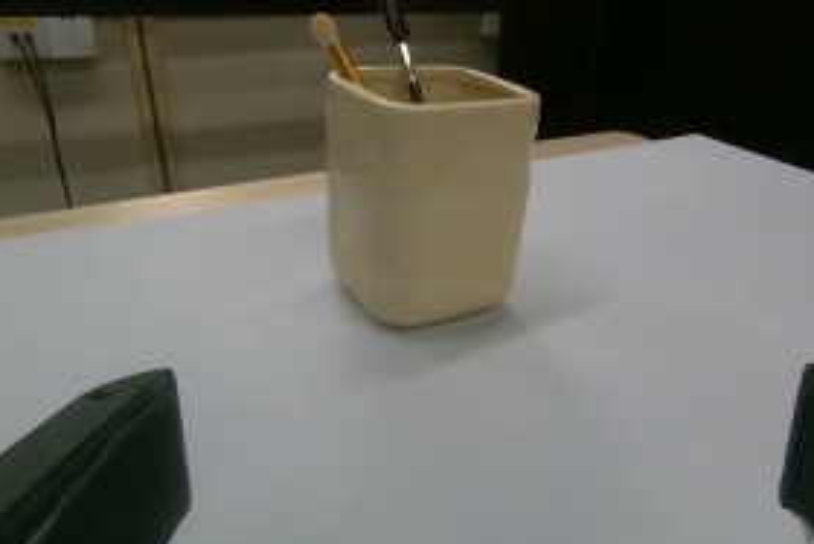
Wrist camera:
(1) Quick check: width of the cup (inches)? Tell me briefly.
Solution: Close to 3.8 inches.
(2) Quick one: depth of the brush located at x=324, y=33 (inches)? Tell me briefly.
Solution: That's 11.4 inches.
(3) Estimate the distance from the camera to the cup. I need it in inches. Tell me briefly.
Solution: The cup sits about 10.4 inches away.
